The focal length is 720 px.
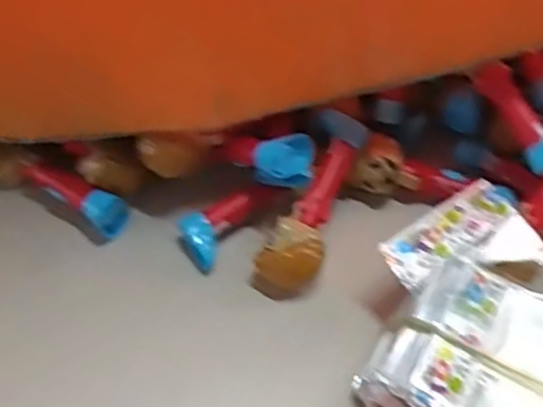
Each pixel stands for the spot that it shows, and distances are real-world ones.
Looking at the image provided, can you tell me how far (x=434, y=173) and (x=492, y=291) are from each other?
0.358ft

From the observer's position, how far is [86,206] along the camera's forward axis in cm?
48.8

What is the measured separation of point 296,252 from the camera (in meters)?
0.47

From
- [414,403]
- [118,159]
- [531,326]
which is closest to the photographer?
[414,403]

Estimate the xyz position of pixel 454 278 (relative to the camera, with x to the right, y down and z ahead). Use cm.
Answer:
(11.4, 4.7, 44.8)

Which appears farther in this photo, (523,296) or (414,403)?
(523,296)

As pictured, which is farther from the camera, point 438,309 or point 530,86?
point 530,86

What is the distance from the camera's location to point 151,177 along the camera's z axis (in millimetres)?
504

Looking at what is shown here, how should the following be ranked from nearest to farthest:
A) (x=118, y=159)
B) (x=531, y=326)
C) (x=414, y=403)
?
(x=414, y=403) → (x=531, y=326) → (x=118, y=159)

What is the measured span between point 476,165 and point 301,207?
0.473 ft

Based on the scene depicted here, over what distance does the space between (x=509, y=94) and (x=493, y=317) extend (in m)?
0.15

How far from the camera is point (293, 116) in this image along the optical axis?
50.8 centimetres

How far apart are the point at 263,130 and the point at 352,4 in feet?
2.08

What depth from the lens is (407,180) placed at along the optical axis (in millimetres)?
517

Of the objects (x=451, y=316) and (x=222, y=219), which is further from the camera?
(x=222, y=219)

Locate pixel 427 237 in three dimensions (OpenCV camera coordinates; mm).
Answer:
(98, 22, 453)

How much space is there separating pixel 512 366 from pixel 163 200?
25.7 cm

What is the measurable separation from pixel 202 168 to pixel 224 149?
0.068 ft

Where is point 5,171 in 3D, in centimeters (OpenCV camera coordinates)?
(-18.8, -2.3, 51.3)

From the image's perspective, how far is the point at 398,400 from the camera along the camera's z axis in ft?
1.34

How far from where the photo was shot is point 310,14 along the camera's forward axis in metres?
1.07

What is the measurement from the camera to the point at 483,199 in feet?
1.55

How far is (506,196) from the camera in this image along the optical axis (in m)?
0.48
